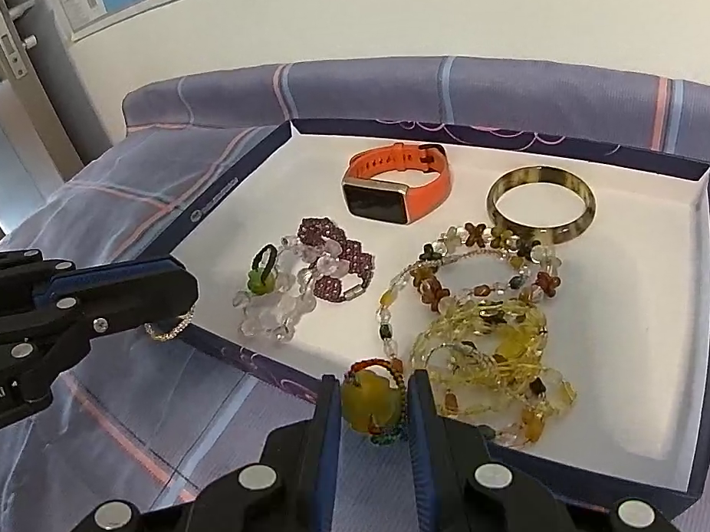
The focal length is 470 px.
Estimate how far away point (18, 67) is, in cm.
50.0
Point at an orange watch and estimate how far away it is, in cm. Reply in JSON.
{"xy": [374, 201], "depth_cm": 26.8}
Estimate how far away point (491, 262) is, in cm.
23.0
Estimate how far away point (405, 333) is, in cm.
21.5
